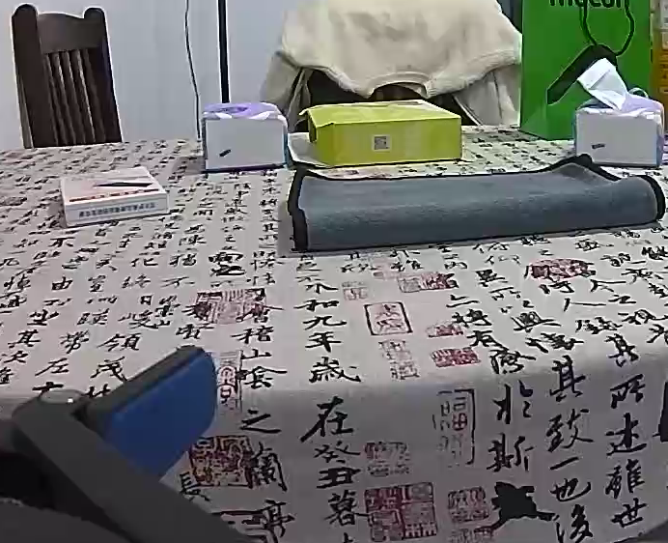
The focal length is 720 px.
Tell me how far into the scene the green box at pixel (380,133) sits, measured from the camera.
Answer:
Estimated at 82.0 centimeters.
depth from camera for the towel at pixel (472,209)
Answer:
The towel at pixel (472,209) sits about 53.1 centimeters away.
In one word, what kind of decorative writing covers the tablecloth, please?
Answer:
Calligraphy
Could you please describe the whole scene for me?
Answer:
A table with a patterned cloth fills most of the view, with several boxes, tissues and a folded piece of fabric on top. Behind it are a wooden chair and a pale garment draped over what looks like another chair. Part of a dark and blue gripper shows at the lower left.
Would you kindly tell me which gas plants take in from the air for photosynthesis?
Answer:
Carbon dioxide
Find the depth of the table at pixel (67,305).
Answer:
That's 44.1 centimeters.
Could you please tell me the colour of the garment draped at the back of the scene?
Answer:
Cream or off-white
